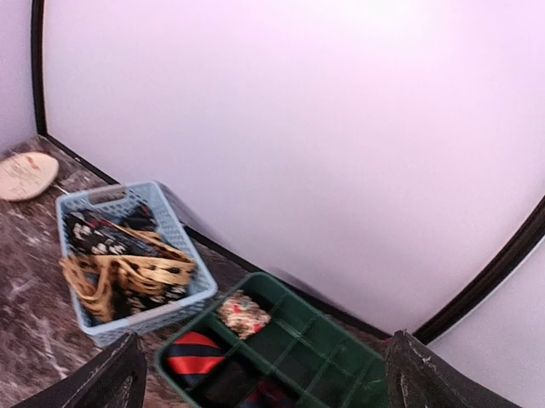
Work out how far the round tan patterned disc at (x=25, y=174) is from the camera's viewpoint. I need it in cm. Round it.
56 cm
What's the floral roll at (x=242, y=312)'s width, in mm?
68 mm
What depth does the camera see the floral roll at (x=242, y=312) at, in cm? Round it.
40 cm
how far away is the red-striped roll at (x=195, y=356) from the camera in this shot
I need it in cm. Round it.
34 cm
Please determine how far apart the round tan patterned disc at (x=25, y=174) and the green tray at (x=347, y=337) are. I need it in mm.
802 mm
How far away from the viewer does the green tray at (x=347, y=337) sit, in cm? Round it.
41 cm
